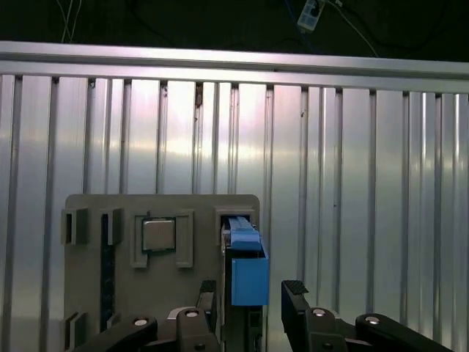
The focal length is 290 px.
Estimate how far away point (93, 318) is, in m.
0.303
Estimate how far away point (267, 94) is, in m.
0.334
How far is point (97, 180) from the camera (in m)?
0.319
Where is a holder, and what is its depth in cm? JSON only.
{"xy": [89, 213], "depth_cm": 30.7}
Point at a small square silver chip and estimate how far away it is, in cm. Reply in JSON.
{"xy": [157, 235], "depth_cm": 30.1}
